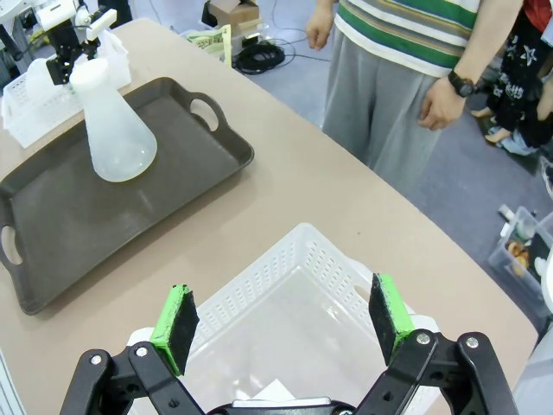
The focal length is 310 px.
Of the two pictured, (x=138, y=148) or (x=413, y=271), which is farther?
(x=138, y=148)

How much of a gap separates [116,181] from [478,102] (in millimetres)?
2576

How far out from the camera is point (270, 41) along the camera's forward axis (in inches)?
87.04

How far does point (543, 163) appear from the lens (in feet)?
5.485

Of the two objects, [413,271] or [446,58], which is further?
[446,58]

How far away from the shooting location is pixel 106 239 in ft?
1.232

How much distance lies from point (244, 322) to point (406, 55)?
0.570m

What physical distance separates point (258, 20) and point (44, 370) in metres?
2.329

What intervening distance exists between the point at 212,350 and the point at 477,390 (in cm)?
29.4

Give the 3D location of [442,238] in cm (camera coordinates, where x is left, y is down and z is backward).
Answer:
(-22.7, 3.2, -38.9)

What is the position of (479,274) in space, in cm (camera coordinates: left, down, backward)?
(-27.6, 8.1, -36.0)

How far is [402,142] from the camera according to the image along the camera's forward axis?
73.0 centimetres

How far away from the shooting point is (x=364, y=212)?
1.344 feet

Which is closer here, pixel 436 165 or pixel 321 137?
pixel 321 137

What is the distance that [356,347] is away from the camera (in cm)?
31.7

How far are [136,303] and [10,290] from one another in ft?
0.730

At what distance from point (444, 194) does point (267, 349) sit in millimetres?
1551

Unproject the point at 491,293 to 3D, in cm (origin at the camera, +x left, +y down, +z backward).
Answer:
(-28.9, 10.6, -34.6)

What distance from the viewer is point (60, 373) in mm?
282

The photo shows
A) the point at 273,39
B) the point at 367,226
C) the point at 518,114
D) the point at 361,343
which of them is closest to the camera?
the point at 361,343

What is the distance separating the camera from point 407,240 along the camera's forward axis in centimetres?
38.7

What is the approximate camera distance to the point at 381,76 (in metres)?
0.647

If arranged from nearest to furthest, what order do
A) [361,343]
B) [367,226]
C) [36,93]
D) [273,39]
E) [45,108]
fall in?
[361,343] → [367,226] → [45,108] → [36,93] → [273,39]
